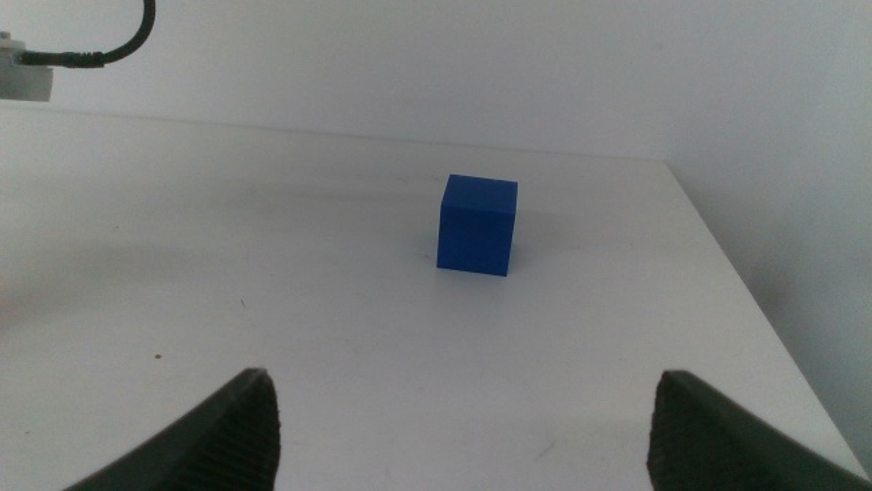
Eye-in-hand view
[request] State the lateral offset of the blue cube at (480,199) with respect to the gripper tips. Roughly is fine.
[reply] 0.02 m to the right
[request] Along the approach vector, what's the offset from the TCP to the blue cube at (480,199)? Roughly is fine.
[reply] 0.31 m
